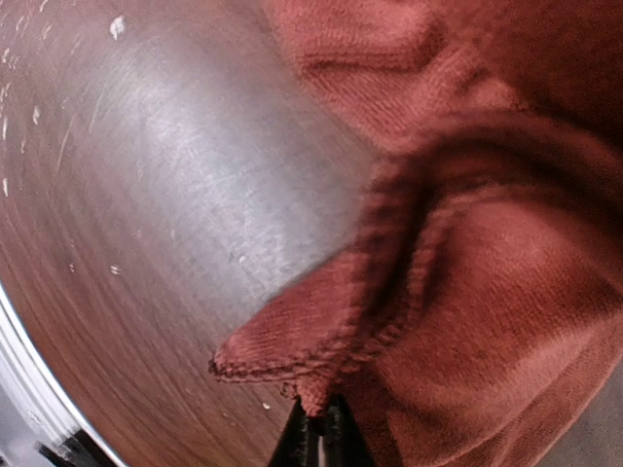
Could you estimate how far point column 292, row 325 is from the camera in meters?
The camera is 0.090 metres from point column 292, row 325.
am i right that point column 259, row 182 is further from camera than point column 168, row 389
No.
Is point column 267, row 250 out past 0.2 metres from the camera?
No.
How far back from the lens is point column 146, row 255 in meters?
The depth is 0.107 metres.
how far is it point column 146, row 255 to point column 119, row 270
[meters]
0.018 metres or so.
What's the spatial distance between point column 292, row 325 and point column 159, row 296 in meters?
Somewhere around 0.054 metres.
If I'm looking through this camera, how far away is point column 119, row 270 in meters?
I'd say 0.112 metres.
